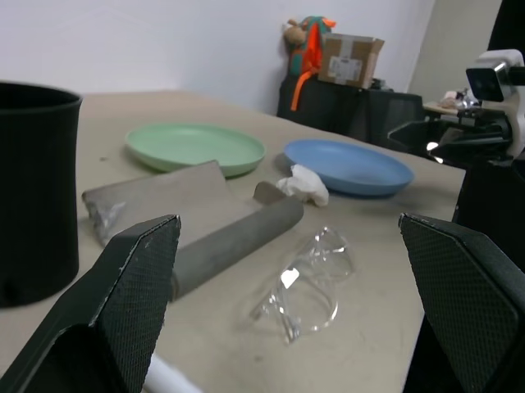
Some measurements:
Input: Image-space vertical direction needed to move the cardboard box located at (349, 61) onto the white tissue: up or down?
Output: down
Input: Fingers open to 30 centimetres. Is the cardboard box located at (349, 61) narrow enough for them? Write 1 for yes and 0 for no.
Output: 1
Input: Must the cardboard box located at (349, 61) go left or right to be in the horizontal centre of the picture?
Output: left
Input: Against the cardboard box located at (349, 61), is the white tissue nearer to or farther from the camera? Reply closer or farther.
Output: closer
